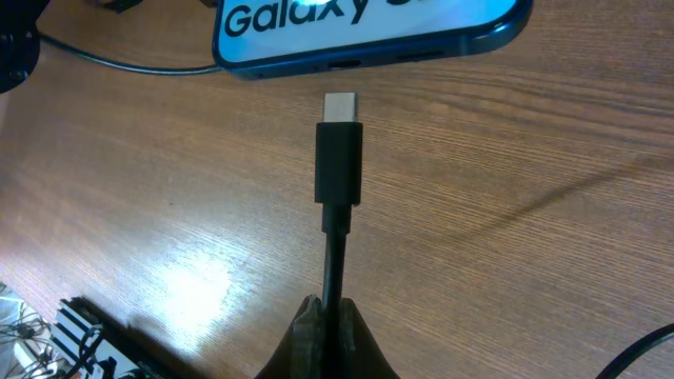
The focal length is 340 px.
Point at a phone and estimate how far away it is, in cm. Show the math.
Position in the image: (279, 37)
Edges: (214, 39), (512, 39)
Size in the image = 512 - 214 = 298 px
Actual size ≈ 7.3 cm
Distance = focal length × actual size / size in the image = 340 × 7.3 / 298 = 8.3 cm
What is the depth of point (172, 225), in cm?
39.5
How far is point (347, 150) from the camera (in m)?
0.088
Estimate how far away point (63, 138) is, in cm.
52.7
